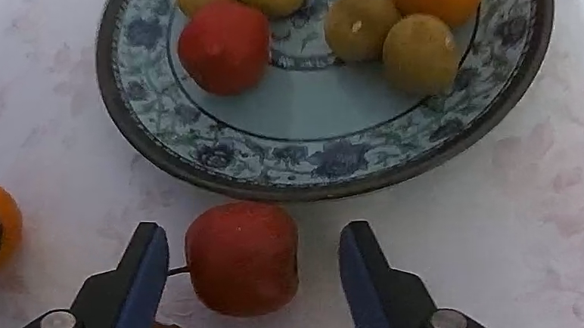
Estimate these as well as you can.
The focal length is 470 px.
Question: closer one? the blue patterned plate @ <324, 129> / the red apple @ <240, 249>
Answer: It's the red apple.

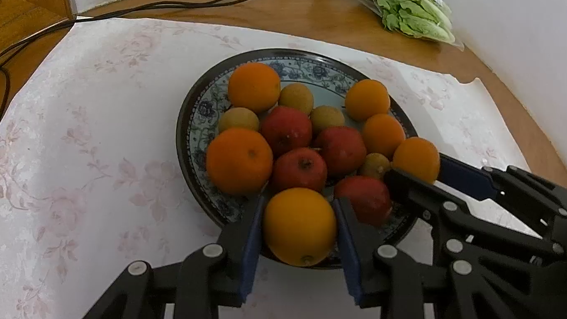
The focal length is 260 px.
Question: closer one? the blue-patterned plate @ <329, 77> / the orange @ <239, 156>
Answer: It's the orange.

